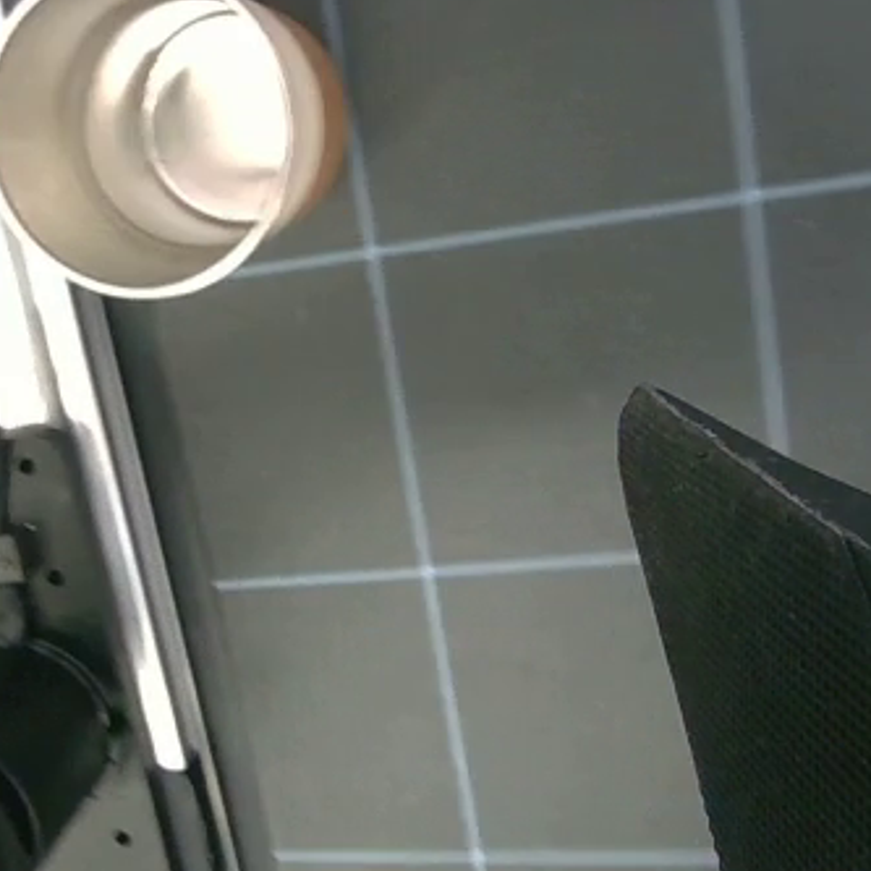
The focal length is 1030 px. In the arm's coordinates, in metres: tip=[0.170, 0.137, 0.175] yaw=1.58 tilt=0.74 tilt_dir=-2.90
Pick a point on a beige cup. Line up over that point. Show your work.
Beige cup: pixel (160, 116)
Where the gripper would land: (416, 272)
Error right in the image ~ -0.080 m
Error up in the image ~ 0.045 m
Image right, in the arm's axes = (cos(yaw), sin(yaw)) = (cos(1.58), sin(1.58)) = (-0.009, 1.000)
Image up, in the arm's axes = (-sin(yaw), cos(yaw)) = (-1.000, -0.009)
Move = error right * image right + error up * image up = -0.080 * (-0.009, 1.000) + 0.045 * (-1.000, -0.009) = (-0.044, -0.080) m
New position = tip + move = (0.170, 0.137) + (-0.044, -0.080) = (0.126, 0.057) m
Length of the move = sqrt((-0.044)**2 + (-0.080)**2) = 0.091 m
Lined up already (within 0.02 m)? 0.091 >= 0.02, so no
